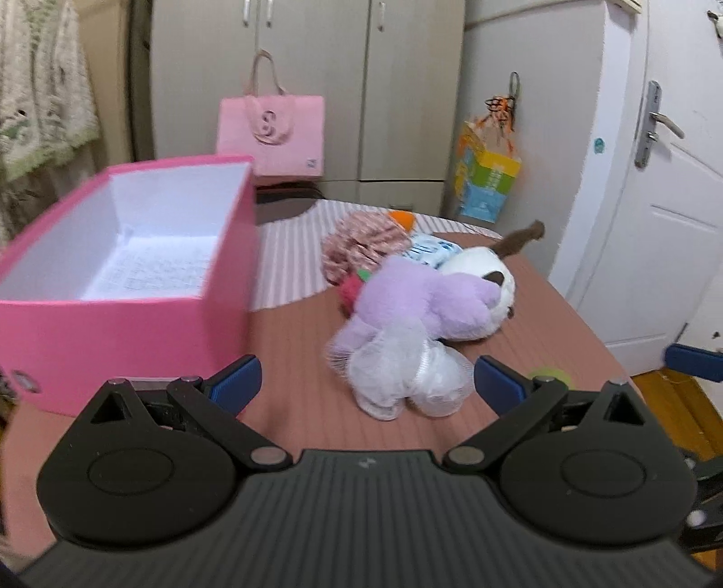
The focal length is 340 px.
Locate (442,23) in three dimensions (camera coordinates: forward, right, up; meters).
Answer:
(0.884, 0.263, 0.870)

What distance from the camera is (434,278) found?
0.750 feet

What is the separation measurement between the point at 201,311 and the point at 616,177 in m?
0.81

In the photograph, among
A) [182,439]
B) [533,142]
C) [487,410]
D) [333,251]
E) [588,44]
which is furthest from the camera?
[533,142]

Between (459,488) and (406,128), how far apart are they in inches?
46.42

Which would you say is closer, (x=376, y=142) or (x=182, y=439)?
(x=182, y=439)

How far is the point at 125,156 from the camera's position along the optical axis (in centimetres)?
94.2

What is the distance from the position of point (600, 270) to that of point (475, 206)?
1.247 feet

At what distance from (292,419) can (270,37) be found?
1.04 meters

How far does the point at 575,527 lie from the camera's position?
0.111 ft

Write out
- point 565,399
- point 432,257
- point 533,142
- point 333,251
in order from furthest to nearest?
point 533,142 > point 432,257 > point 333,251 > point 565,399

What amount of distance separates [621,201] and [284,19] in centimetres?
105.3

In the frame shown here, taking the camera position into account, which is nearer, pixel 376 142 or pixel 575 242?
pixel 575 242

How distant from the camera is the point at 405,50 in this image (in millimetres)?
921

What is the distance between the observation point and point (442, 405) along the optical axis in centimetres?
21.0

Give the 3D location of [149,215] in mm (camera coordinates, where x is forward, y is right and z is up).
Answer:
(366, -277, 81)

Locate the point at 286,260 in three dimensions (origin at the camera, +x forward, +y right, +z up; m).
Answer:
(0.378, -0.089, 0.021)

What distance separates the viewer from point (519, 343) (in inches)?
11.46

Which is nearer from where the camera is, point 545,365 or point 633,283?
point 545,365

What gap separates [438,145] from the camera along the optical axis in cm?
114.8

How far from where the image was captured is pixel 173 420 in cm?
7.7

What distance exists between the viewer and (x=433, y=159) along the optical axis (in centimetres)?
117.2

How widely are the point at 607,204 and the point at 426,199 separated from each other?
73.1 cm
